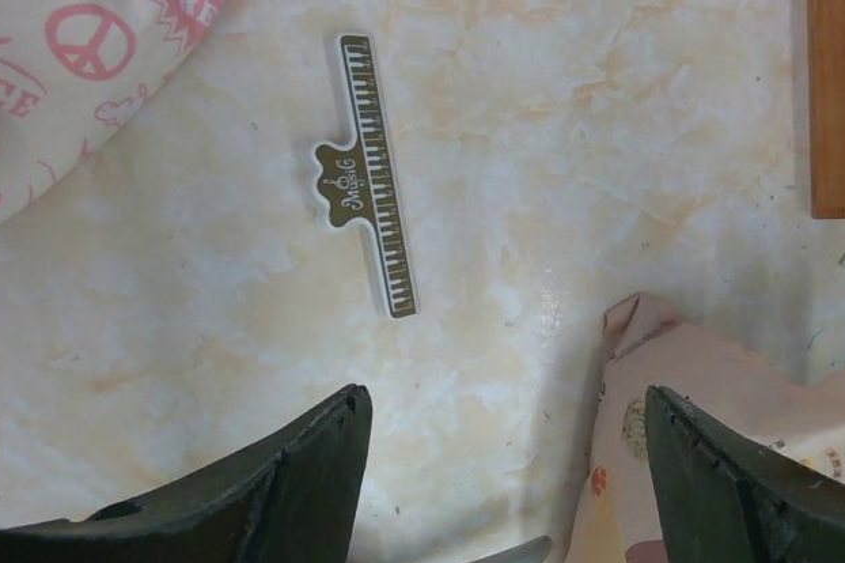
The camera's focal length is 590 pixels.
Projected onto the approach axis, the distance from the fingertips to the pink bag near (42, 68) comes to 5.7 in.
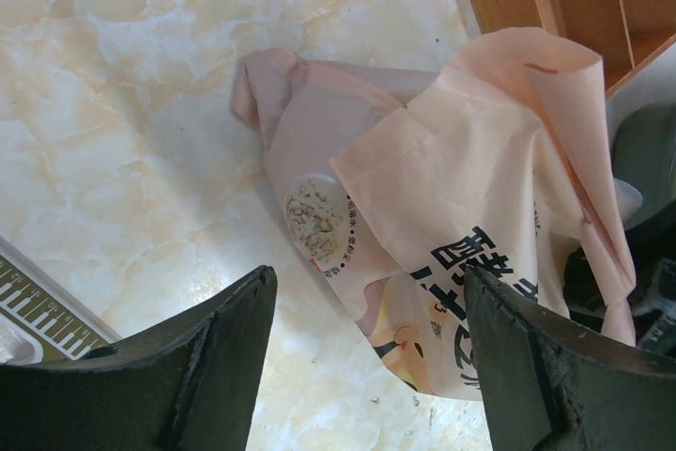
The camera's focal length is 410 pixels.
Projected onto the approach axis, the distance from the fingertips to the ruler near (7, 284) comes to 0.4 in.
